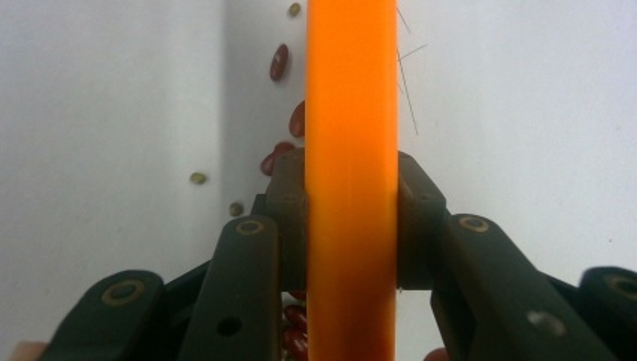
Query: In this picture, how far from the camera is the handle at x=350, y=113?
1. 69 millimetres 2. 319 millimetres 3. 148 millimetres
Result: 1
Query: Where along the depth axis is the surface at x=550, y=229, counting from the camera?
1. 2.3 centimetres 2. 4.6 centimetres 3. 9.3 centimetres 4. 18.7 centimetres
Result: 4
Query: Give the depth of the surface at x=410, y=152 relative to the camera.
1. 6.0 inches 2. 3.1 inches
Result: 1
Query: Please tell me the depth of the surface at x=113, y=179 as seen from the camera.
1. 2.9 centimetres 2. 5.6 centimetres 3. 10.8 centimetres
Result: 3
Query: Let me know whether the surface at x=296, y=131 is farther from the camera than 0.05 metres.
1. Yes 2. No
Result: 1
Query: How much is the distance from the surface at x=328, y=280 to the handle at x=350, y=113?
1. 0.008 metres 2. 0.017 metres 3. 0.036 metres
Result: 3
